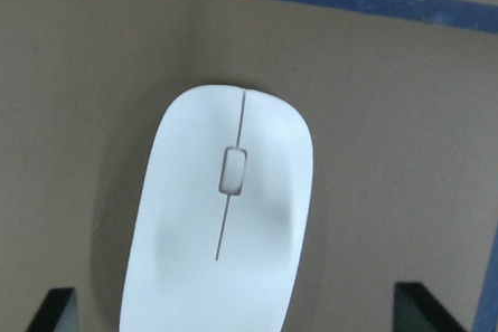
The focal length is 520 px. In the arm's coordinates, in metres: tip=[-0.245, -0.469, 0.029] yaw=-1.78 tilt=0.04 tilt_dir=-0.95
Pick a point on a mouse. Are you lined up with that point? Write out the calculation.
Mouse: at (219, 227)
Where the gripper would land: (227, 276)
Error right in the picture ≈ -0.003 m
Error up in the picture ≈ 0.017 m
Picture right, in the arm's axes = (cos(yaw), sin(yaw)) = (cos(-1.78), sin(-1.78)) = (-0.208, -0.978)
Picture up, in the arm's axes = (-sin(yaw), cos(yaw)) = (0.978, -0.208)
Move = error right · picture right + error up · picture up = -0.003 · (-0.208, -0.978) + 0.017 · (0.978, -0.208) = (0.017, -0.001) m
Target = tip + move = (-0.245, -0.469) + (0.017, -0.001) = (-0.228, -0.470) m
Length of the move = √(0.017² + (-0.001)²) = 0.017 m
Lined up (within 0.02 m)? 0.017 < 0.02, so yes
